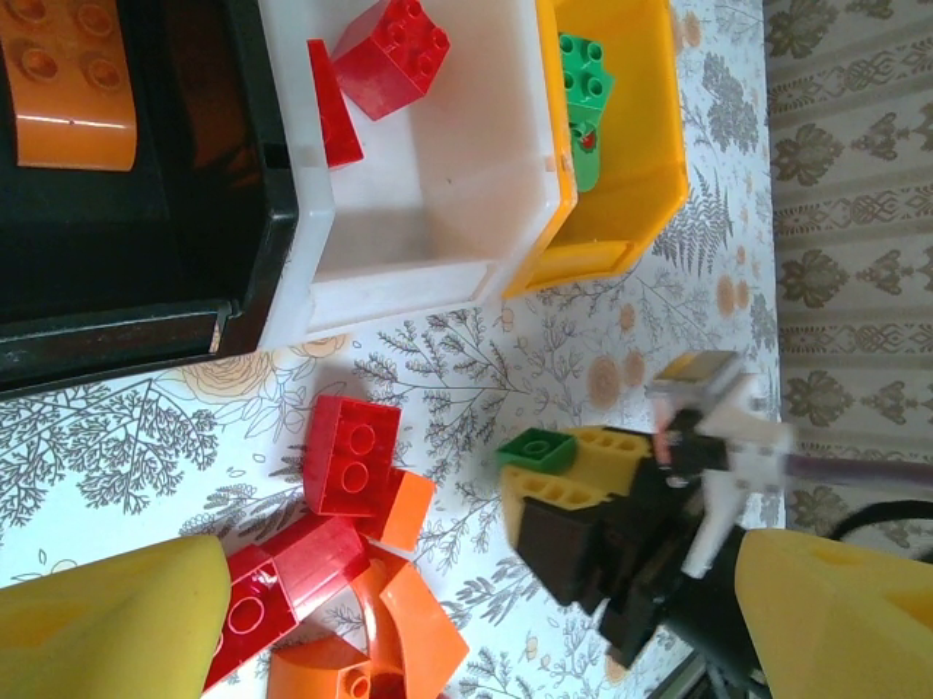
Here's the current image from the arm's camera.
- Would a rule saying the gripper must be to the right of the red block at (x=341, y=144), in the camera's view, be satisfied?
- Yes
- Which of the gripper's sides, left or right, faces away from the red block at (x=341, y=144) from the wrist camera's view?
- Right
